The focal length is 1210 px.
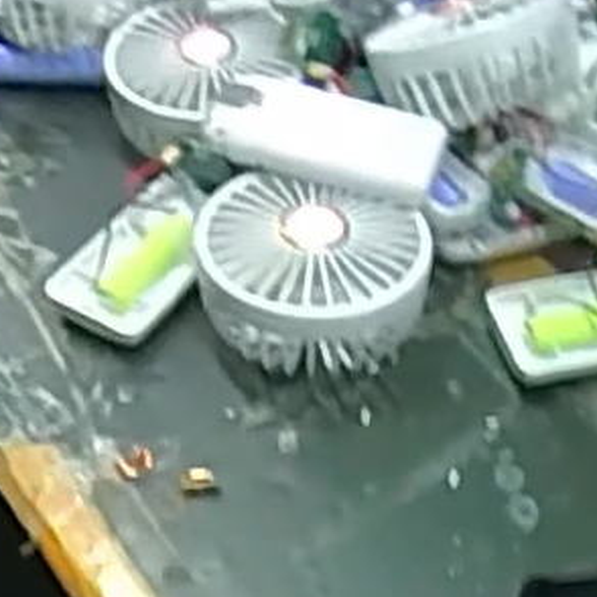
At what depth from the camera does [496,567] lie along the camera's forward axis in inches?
15.84

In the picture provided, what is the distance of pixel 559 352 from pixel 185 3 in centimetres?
24.0

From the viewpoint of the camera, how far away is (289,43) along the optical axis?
20.67 inches

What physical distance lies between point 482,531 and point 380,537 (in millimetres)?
35

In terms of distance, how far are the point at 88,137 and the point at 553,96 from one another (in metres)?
0.215

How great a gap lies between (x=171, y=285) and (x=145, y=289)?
0.010 metres

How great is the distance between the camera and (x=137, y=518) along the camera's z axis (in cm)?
42.6

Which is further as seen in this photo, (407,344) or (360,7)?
(360,7)

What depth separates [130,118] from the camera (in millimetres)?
526

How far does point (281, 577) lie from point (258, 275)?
10.8 cm

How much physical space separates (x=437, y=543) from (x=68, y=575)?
125 mm

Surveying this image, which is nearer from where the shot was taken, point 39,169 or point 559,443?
point 559,443

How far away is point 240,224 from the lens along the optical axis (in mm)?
457

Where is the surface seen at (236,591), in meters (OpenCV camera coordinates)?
(-0.020, 0.097, 0.402)

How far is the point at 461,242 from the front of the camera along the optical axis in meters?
0.487

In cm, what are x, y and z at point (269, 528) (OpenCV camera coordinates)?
(-1.0, 7.9, 41.8)

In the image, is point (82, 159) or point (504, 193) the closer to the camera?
point (504, 193)

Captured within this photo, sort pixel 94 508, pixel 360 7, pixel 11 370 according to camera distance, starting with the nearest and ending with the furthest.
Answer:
pixel 94 508 → pixel 11 370 → pixel 360 7

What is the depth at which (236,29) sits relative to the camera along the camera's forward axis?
55.1 cm

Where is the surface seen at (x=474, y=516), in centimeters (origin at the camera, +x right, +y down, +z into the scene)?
(6.1, 7.6, 41.8)

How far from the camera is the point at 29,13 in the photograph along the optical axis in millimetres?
567

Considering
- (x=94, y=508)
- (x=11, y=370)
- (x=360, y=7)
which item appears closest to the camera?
(x=94, y=508)

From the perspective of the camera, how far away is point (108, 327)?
47.7cm
